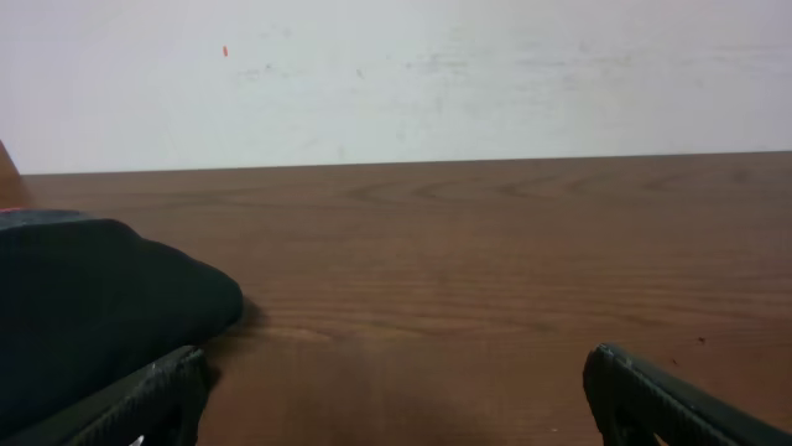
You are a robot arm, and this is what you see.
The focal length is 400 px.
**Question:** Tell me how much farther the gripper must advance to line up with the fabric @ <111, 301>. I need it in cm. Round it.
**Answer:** 11

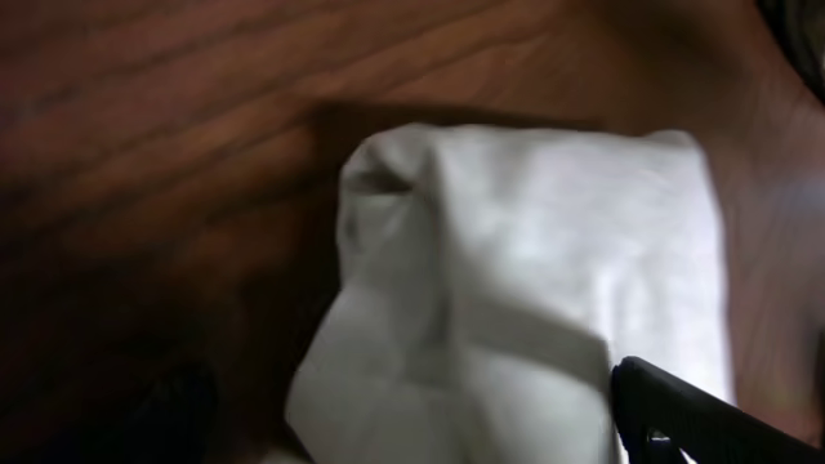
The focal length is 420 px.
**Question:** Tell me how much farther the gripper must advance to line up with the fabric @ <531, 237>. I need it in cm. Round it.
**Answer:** 2

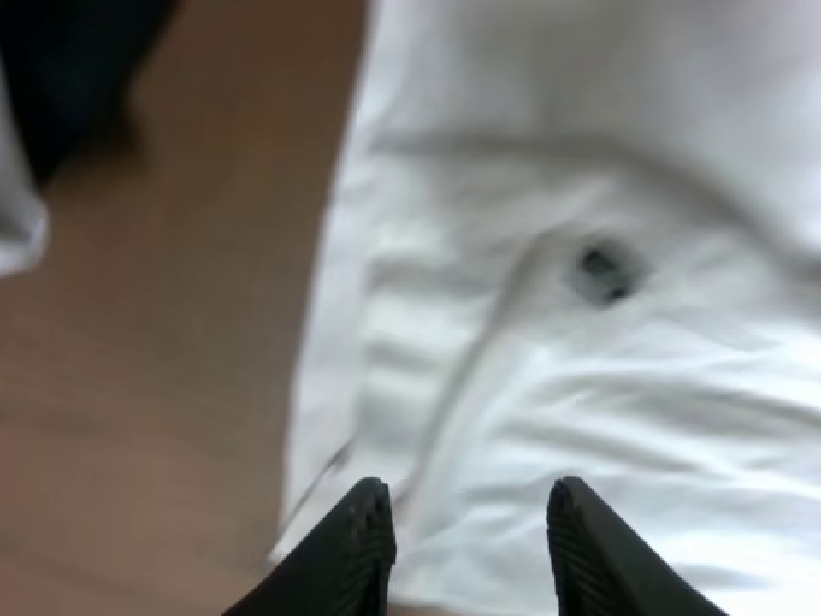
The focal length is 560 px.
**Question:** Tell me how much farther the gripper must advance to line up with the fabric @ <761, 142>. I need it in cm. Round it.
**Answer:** 9

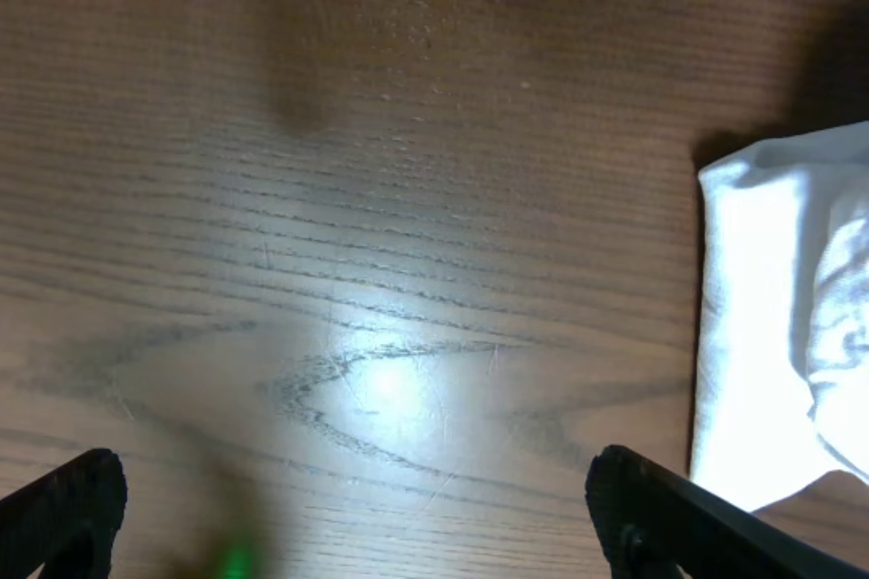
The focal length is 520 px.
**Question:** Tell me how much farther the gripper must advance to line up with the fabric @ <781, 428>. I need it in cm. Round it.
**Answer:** 11

